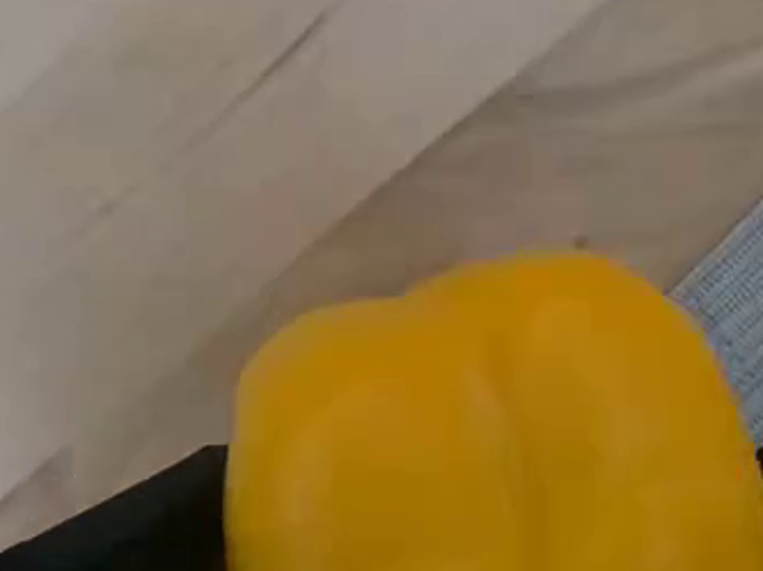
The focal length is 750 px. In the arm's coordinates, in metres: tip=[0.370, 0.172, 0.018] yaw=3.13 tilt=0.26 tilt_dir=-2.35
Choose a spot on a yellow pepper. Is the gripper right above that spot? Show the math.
Yellow pepper: at (509, 501)
Where the gripper would land: (509, 476)
Gap right in the image ≈ -0.007 m
Gap up in the image ≈ 0.006 m, after correcting for the viewing angle (in raw pixels, the point is below the landing spot)
Image right, in the arm's axes = (cos(yaw), sin(yaw)) = (cos(3.13), sin(3.13)) = (-1.000, 0.012)
Image up, in the arm's axes = (-sin(yaw), cos(yaw)) = (-0.012, -1.000)
Move = gap right × image right + gap up × image up = -0.007 × (-1.000, 0.012) + 0.006 × (-0.012, -1.000) = (0.007, -0.006) m
Target = tip + move = (0.370, 0.172) + (0.007, -0.006) = (0.377, 0.166) m
Length of the move = √(0.007² + (-0.006)²) = 0.009 m
Lined up (within 0.02 m)? 0.009 < 0.02, so yes
